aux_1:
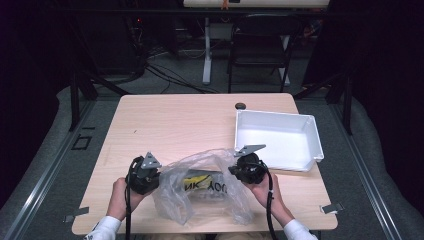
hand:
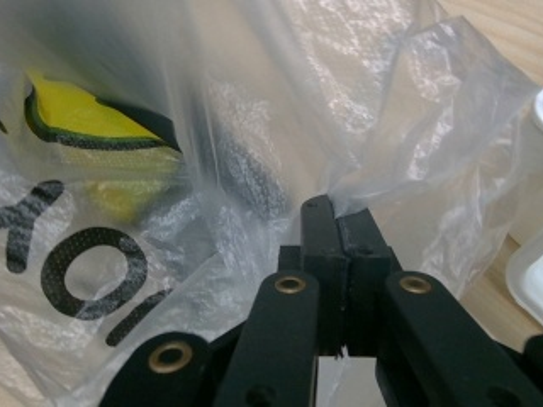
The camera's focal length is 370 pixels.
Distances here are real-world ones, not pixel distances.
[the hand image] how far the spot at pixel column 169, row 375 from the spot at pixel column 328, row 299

Around 0.037 m.

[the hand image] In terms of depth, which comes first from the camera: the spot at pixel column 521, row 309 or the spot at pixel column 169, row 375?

The nearer one is the spot at pixel column 169, row 375.

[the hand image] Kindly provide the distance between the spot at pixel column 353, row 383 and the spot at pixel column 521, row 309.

I'd say 0.082 m.

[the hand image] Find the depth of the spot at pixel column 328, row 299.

It's about 0.079 m away.

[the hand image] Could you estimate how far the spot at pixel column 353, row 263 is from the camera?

It's about 0.078 m away.

